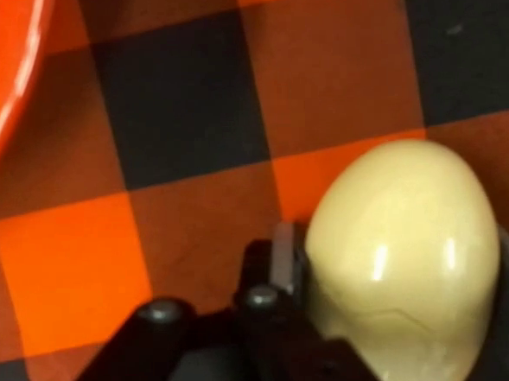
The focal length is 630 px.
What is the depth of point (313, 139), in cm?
16.3
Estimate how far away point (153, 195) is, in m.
0.170
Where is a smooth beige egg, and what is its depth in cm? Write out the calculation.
Pixel: (404, 226)
Edge pixels: (312, 270), (498, 270)
Apparent size = 498 - 312 = 186 px
Physical size ~ 4.2 cm
Depth = focal length * physical size / apparent size = 630 * 4.2 / 186 = 14.2 cm
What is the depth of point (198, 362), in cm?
11.3
